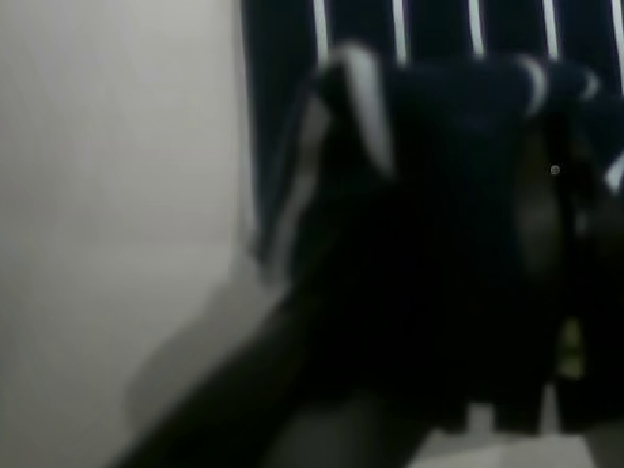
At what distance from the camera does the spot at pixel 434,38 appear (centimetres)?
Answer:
24.2 centimetres
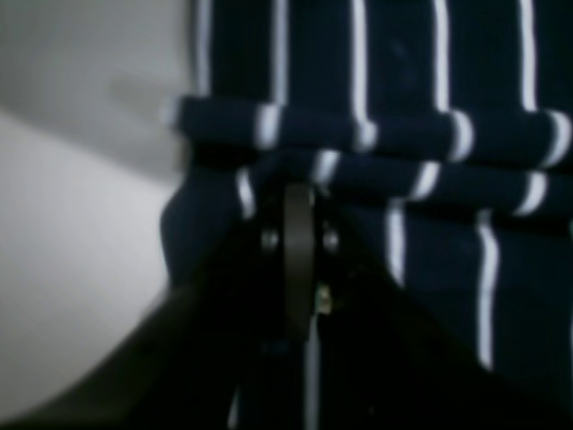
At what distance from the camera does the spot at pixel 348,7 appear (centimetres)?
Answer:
13.8 centimetres
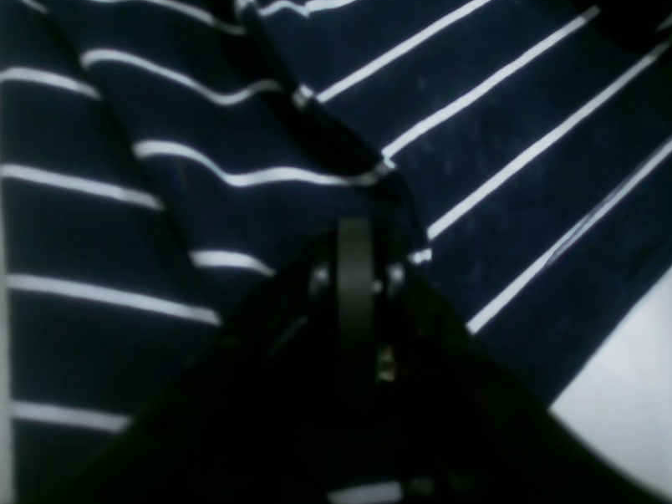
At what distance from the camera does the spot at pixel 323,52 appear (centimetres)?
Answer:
16.4 centimetres
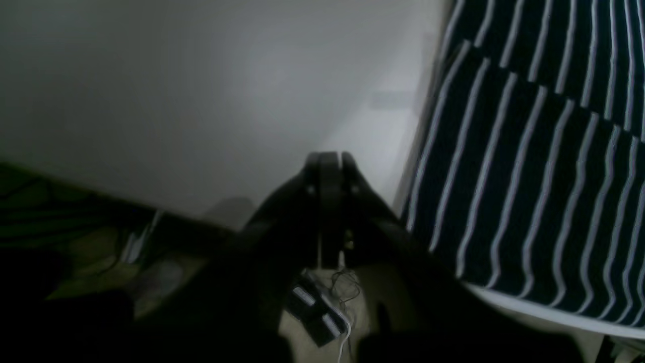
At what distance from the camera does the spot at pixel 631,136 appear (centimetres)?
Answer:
23.3 centimetres
